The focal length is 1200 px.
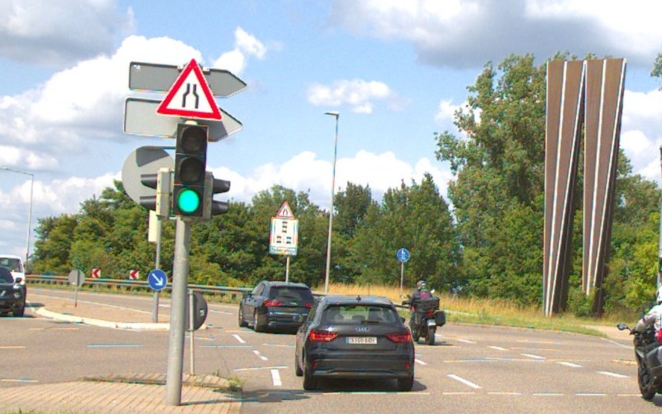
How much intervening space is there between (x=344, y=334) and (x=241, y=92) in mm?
3962

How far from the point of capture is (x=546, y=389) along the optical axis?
19.3 meters

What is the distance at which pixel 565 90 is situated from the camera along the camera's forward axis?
5772cm

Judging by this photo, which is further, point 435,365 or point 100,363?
point 435,365

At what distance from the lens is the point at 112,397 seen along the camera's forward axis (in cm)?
1600

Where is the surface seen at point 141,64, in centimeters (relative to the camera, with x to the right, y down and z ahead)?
(-241, -172, 1592)

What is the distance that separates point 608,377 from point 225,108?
992cm

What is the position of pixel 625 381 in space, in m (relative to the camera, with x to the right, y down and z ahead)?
(5.26, 2.98, 21.08)

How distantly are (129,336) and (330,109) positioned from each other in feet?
88.5

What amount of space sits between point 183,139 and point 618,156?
43.8m

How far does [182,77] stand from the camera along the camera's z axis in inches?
624

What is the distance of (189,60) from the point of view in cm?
1551

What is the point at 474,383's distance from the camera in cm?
1985

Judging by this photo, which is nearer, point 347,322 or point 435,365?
point 347,322

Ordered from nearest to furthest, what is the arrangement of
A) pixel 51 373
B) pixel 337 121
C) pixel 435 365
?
1. pixel 51 373
2. pixel 435 365
3. pixel 337 121

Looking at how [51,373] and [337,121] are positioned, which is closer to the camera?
[51,373]

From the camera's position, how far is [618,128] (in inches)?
2219

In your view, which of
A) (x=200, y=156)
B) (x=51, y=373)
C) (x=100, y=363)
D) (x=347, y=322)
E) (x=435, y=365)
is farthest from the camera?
(x=435, y=365)

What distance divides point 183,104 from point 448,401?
5358 mm

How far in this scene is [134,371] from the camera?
21.0m

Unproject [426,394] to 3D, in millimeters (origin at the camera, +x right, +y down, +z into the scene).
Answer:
(1428, 2697, 18085)

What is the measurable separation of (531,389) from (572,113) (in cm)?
3967

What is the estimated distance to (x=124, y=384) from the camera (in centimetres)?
1796
